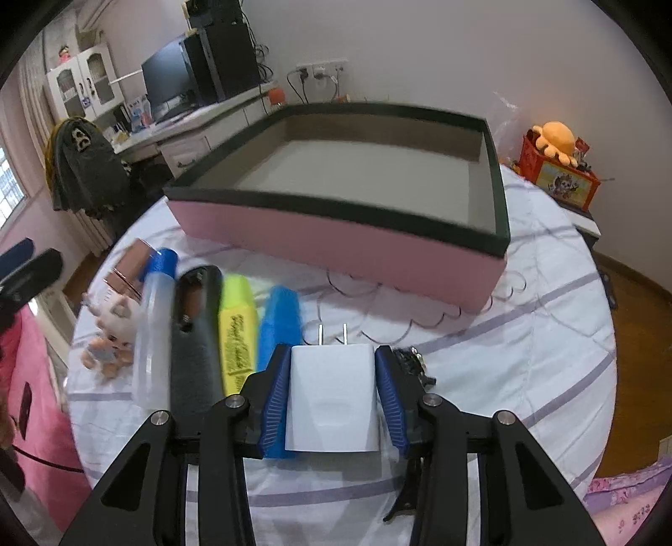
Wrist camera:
The camera sees the point at 263,387 at a depth of 85 mm.
Taking depth into account, the point at 253,473 and the point at 147,116 are 2015 mm apart.
Seen from the camera, of the point at 408,434 and the point at 161,185 the further one is the point at 161,185.
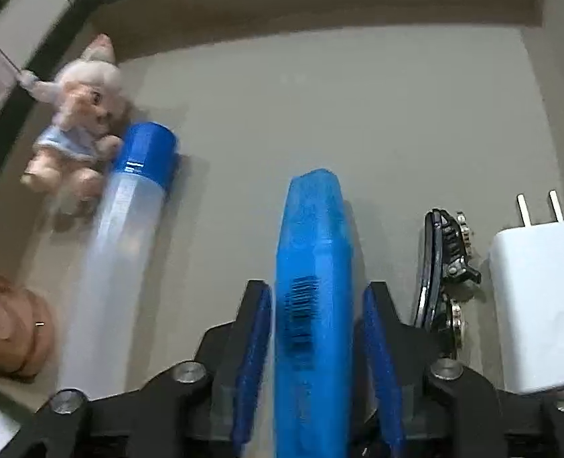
The camera sees the point at 405,412 at a depth of 70 mm.
Taking depth into account, the point at 263,53 and the point at 405,412 are 190 mm apart.
Seen from the camera, of the point at 295,207 and the point at 400,94 the further one is the point at 400,94.
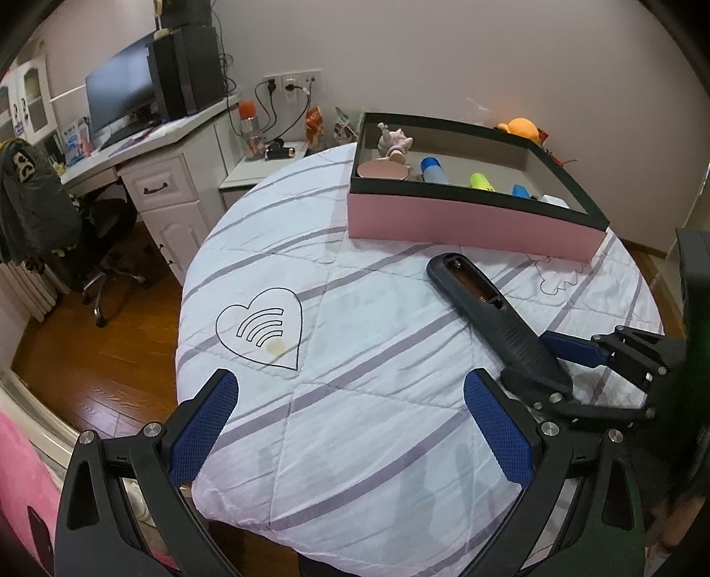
The camera sees the point at 559,224 at a depth of 197 mm.
Taking depth into account, the point at 226,414 and the point at 200,81 are 1088 mm apart.
Seen from the camera, of the point at 255,302 and the point at 226,414 the further one is the point at 255,302.
